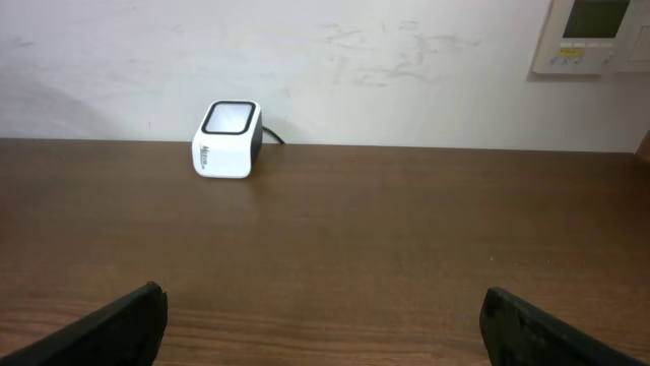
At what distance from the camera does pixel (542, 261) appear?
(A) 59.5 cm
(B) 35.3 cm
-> (B)
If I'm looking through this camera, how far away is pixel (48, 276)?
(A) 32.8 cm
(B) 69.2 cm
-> (A)
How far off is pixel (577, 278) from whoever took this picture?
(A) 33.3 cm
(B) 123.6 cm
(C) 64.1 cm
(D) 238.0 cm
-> (A)
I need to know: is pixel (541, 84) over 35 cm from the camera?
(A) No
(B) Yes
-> (B)
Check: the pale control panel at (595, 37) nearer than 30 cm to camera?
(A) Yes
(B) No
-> (B)
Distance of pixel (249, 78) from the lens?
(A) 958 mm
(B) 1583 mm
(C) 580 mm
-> (C)
